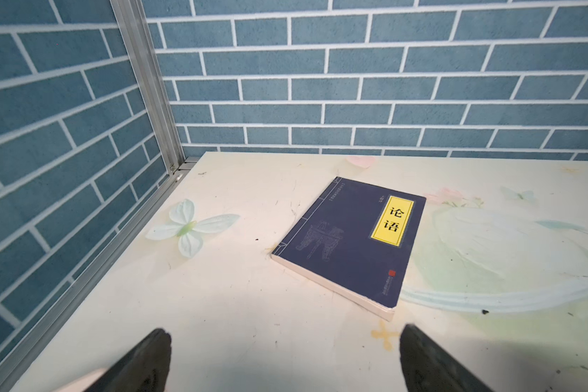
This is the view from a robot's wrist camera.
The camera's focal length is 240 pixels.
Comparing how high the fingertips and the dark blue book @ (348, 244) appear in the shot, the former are lower.
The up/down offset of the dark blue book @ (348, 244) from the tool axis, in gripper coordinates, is 8.1 centimeters down.
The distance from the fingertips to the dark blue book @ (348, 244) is 18.5 centimeters.
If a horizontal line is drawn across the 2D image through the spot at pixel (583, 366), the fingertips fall above it.
